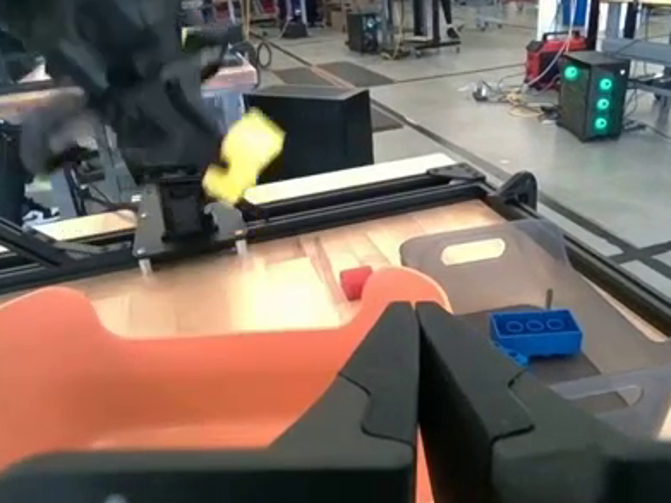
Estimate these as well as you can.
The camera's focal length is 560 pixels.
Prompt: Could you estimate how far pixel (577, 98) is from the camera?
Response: about 3.42m

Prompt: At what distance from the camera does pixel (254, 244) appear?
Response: about 0.64m

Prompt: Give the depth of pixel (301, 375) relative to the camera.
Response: about 0.37m

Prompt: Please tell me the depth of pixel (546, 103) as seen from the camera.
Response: about 3.93m

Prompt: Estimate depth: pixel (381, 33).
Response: about 5.19m

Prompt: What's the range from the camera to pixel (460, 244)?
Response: about 0.48m

